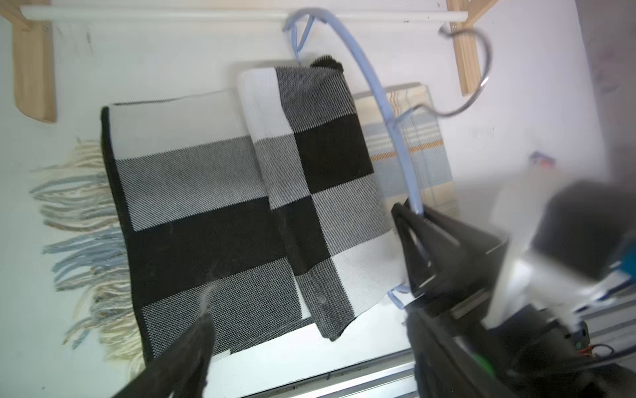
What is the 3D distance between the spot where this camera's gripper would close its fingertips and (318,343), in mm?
248

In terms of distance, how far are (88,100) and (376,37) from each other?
400 mm

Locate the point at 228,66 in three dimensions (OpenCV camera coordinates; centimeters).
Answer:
(-11.8, -16.8, 30.7)

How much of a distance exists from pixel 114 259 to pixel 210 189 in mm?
139

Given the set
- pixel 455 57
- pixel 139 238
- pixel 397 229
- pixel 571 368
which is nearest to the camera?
pixel 571 368

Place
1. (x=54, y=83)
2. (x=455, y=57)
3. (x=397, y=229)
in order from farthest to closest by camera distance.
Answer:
1. (x=455, y=57)
2. (x=54, y=83)
3. (x=397, y=229)

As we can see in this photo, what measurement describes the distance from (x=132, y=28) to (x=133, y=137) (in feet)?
0.476

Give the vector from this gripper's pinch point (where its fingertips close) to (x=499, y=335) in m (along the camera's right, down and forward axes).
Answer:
(0.123, 0.036, 0.053)

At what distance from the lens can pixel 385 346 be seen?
31.8cm

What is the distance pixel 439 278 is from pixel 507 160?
325mm

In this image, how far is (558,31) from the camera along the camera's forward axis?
1.332 feet

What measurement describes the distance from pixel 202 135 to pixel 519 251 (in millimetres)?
309

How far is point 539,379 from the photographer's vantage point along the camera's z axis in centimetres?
13.5

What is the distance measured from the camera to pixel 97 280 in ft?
0.865

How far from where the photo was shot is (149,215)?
25.2cm

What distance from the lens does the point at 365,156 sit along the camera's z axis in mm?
296

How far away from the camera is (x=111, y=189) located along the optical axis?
0.800 feet

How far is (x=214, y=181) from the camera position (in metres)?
0.271

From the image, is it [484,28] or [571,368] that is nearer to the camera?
[571,368]

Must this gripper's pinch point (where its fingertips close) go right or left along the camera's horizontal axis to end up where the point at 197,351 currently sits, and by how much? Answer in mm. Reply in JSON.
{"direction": "left", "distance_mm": 43}

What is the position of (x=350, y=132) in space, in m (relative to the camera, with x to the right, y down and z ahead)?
(0.047, -0.078, 0.291)

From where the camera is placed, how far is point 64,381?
0.252 metres

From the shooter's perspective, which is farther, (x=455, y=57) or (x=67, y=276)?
(x=455, y=57)

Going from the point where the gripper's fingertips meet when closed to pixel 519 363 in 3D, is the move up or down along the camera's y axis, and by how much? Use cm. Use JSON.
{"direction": "down", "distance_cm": 4.8}

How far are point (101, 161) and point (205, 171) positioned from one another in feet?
0.426

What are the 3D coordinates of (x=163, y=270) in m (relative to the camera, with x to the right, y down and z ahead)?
(-0.169, 0.078, 0.250)
